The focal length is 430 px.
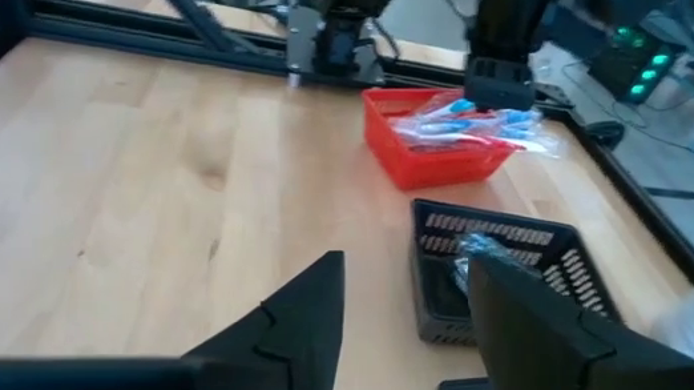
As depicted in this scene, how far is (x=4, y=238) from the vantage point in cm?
30.7

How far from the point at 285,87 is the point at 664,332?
18.42 inches

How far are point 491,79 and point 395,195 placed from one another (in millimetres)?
153

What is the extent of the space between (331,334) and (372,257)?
28.4cm

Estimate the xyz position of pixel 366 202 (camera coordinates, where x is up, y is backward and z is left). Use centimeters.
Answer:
(-0.8, -41.6, -1.9)

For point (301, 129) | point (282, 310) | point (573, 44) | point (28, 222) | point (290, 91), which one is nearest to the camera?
point (282, 310)

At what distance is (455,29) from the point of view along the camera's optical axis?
10.427 ft

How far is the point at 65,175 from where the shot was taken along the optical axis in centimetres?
36.0

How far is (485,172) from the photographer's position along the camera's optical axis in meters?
0.462

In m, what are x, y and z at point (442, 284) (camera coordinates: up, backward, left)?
(-0.075, -0.358, -0.080)

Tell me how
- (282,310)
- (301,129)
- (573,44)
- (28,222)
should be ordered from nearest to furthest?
(282,310) → (28,222) → (573,44) → (301,129)

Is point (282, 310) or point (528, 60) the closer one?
point (282, 310)

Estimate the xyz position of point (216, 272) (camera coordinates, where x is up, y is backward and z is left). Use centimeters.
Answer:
(-5.7, -32.4, 9.7)

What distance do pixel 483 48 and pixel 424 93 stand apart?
12.8 cm

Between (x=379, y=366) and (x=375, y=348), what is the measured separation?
1.4 centimetres

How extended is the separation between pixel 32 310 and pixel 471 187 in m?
0.395

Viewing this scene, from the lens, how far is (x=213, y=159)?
1.357 ft

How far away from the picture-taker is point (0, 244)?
0.998ft

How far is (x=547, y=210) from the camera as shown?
472mm

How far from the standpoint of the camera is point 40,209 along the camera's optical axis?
13.04 inches

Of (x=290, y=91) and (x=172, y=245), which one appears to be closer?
(x=172, y=245)

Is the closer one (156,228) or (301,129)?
(156,228)

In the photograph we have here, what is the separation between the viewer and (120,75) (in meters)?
0.478
